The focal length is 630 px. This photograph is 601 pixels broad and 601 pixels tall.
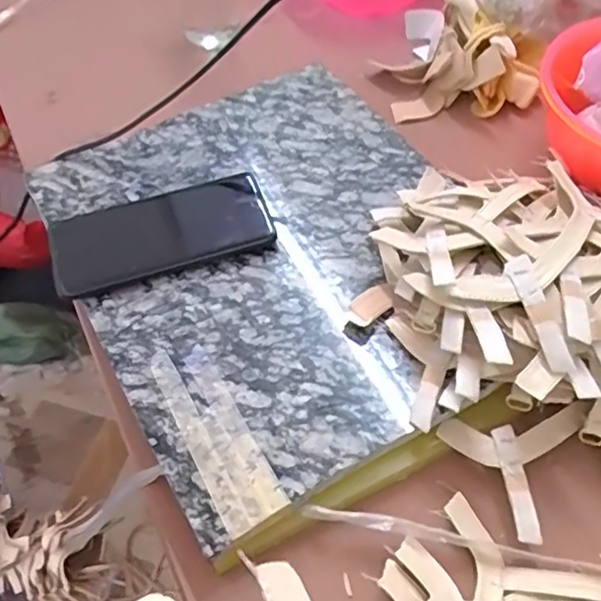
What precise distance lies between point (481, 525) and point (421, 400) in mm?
81

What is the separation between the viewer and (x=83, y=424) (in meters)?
1.154

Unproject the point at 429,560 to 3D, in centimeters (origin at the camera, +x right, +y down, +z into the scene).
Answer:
(7.5, 15.1, 36.4)

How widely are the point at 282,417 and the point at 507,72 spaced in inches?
15.45

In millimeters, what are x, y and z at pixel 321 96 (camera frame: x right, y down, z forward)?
(19, -185, 566)

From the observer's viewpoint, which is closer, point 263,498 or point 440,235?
point 263,498

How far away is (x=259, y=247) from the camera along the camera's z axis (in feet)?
1.520

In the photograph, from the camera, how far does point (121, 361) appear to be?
417mm

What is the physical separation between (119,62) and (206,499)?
0.774 meters

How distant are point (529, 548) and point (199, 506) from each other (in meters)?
0.198

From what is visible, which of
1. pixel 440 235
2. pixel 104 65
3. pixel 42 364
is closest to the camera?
pixel 440 235

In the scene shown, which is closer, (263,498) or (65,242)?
(263,498)

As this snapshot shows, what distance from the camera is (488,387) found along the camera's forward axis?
411 millimetres

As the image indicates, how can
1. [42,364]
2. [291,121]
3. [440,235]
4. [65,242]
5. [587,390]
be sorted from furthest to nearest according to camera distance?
[42,364], [291,121], [65,242], [440,235], [587,390]

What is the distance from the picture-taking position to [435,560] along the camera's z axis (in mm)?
367

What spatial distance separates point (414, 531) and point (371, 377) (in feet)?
0.320

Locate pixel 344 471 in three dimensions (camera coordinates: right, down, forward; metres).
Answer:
(0.027, 0.103, 0.377)

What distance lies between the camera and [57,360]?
1249 mm

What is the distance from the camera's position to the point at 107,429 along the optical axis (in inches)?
45.41

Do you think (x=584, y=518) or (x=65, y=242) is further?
(x=65, y=242)

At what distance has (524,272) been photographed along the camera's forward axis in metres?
0.379

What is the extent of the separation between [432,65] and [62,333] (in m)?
0.916

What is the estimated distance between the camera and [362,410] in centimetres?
39.4
